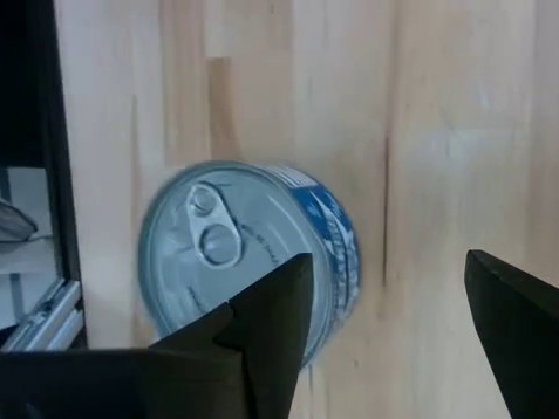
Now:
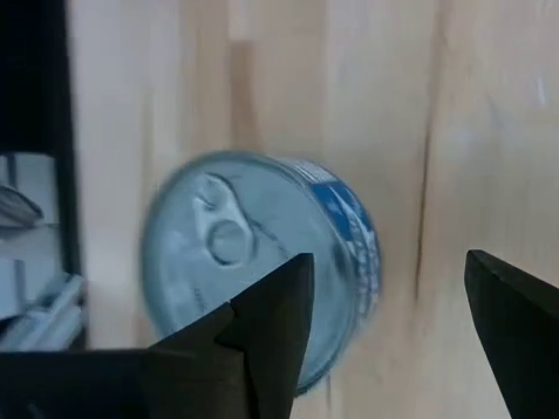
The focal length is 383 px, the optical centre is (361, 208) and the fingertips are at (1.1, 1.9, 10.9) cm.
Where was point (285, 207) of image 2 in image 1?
[270, 211]
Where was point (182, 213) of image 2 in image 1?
[176, 219]
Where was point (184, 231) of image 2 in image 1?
[178, 235]
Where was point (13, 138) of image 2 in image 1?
[7, 152]
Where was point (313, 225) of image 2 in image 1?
[296, 227]
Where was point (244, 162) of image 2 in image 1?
[232, 171]
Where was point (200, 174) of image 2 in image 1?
[192, 183]
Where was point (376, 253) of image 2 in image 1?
[355, 251]
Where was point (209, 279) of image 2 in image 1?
[203, 279]
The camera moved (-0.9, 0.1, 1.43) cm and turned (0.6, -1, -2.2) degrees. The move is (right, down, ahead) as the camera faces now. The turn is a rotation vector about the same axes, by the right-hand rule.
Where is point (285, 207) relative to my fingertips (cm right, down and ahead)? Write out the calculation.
In image 1: (270, 211)
Lens distortion: small
Corrected for the turn = (270, 211) rotated by (-0.6, 1, 2.2) degrees = (277, 212)
Shift in x = 277 − 285 = -8 px, too small to triangulate
Estimated depth ≈ 11.6 cm
Right of the camera = (x − centre x) × depth / focal length = (285 − 361) × 11.6 / 383 = -2.3 cm
Down from the camera = (y − centre y) × depth / focal length = (207 − 208) × 11.6 / 383 = 0.0 cm
From the fingertips = (right, down, depth) − fingertips = (-2.3, 0.0, 11.6) − (1.1, 1.9, 10.9) = (-3.4, -1.9, 0.7) cm
If I closed now, would that point be between the fingertips? maybe
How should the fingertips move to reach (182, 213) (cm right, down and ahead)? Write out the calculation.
In image 1: (176, 219)
Lens distortion: small
Corrected for the turn = (176, 219) rotated by (-0.6, 1, 2.2) degrees = (184, 216)
Shift in y = 216 − 213 = 3 px, too small to triangulate
Estimated depth ≈ 12.9 cm
Right of the camera = (x − centre x) × depth / focal length = (182 − 361) × 12.9 / 383 = -6.0 cm
Down from the camera = (y − centre y) × depth / focal length = (213 − 208) × 12.9 / 383 = 0.2 cm
From the fingertips = (right, down, depth) − fingertips = (-6.0, 0.2, 12.9) − (1.1, 1.9, 10.9) = (-7.1, -1.7, 2.0) cm
If I closed now, would that point be between the fingertips? no
